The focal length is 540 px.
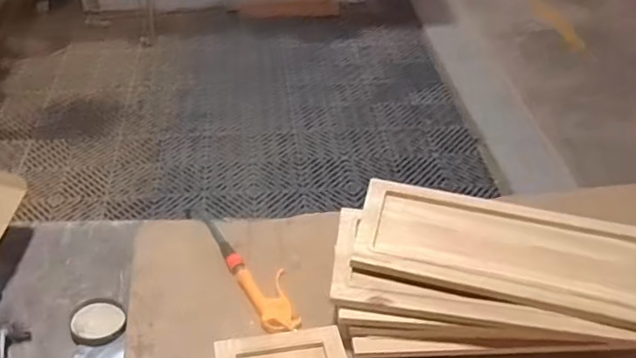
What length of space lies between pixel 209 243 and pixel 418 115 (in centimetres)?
211.1

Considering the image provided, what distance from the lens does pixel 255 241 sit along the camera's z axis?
972mm

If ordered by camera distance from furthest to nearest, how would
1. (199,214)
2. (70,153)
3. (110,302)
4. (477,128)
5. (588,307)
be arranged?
(477,128), (70,153), (199,214), (110,302), (588,307)

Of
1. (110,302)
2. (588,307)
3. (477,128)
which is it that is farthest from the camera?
(477,128)

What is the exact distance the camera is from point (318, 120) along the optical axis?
2.747 meters

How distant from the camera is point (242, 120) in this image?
2664 mm

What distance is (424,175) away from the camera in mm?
2532

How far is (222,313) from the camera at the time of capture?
2.741 feet

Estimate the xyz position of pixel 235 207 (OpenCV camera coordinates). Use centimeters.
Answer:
(-34.2, 11.7, 219.4)

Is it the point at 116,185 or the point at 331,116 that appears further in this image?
the point at 331,116

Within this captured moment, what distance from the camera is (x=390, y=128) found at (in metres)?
2.759

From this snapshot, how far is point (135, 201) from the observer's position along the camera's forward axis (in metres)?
2.177

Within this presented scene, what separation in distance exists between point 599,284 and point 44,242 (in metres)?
0.898

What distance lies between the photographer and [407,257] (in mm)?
784

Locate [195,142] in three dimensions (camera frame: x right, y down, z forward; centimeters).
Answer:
(-57.9, -17.1, 250.8)

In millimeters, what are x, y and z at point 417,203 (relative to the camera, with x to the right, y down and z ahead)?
(153, 40, 861)

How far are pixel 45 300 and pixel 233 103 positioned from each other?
2003mm

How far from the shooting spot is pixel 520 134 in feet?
8.691

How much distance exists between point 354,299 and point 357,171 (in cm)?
170.0

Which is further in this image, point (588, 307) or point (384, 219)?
point (384, 219)

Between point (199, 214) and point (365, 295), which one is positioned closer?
point (365, 295)

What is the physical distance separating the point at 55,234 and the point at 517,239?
0.784m

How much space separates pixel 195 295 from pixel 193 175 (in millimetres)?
1537
